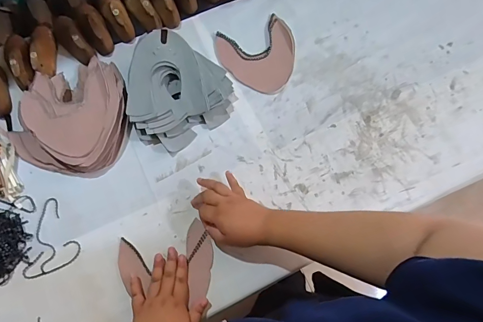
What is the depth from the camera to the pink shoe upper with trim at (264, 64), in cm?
73.2
